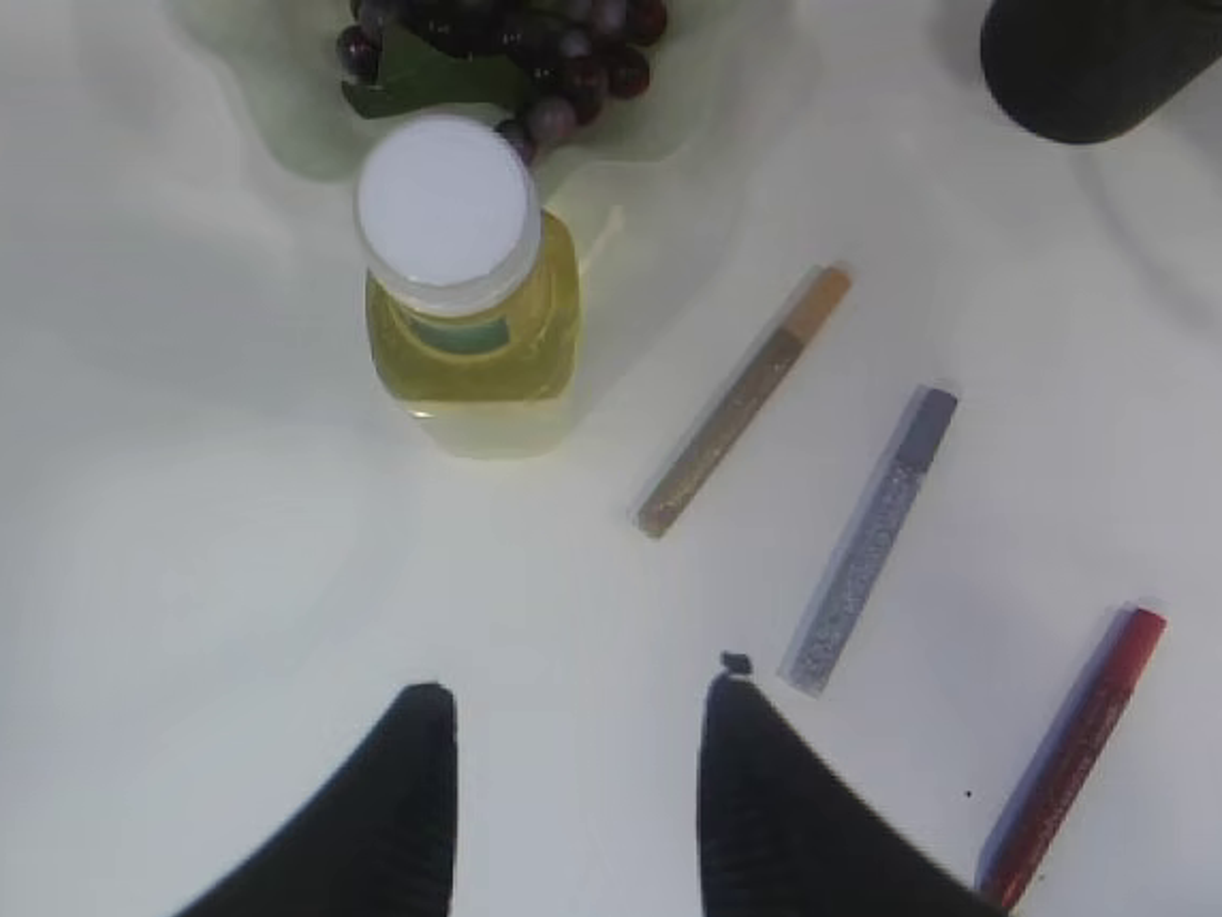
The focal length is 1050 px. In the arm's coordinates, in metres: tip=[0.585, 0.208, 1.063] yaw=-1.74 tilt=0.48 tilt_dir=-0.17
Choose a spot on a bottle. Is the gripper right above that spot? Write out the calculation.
Bottle: at (475, 289)
Spot straight below the gripper: (567, 639)
Error right in the image ≈ -0.022 m
Error up in the image ≈ 0.085 m
Image right, in the arm's axes = (cos(yaw), sin(yaw)) = (cos(-1.74), sin(-1.74)) = (-0.168, -0.986)
Image up, in the arm's axes = (-sin(yaw), cos(yaw)) = (0.986, -0.168)
Move = error right × image right + error up × image up = -0.022 × (-0.168, -0.986) + 0.085 × (0.986, -0.168) = (0.088, 0.007) m
Target = tip + move = (0.585, 0.208) + (0.088, 0.007) = (0.673, 0.215) m
Length of the move = √(0.088² + 0.007²) = 0.088 m
Lined up (within 0.02 m)? 0.088 ≥ 0.02, so no
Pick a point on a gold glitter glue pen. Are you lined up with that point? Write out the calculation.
Gold glitter glue pen: at (806, 319)
Spot straight below the gripper: (567, 639)
Error right in the image ≈ 0.095 m
Error up in the image ≈ 0.128 m
Image right, in the arm's axes = (cos(yaw), sin(yaw)) = (cos(-1.74), sin(-1.74)) = (-0.168, -0.986)
Image up, in the arm's axes = (-sin(yaw), cos(yaw)) = (0.986, -0.168)
Move = error right × image right + error up × image up = 0.095 × (-0.168, -0.986) + 0.128 × (0.986, -0.168) = (0.110, -0.115) m
Target = tip + move = (0.585, 0.208) + (0.110, -0.115) = (0.695, 0.093) m
Length of the move = √(0.110² + (-0.115)²) = 0.159 m
Lined up (within 0.02 m)? 0.159 ≥ 0.02, so no
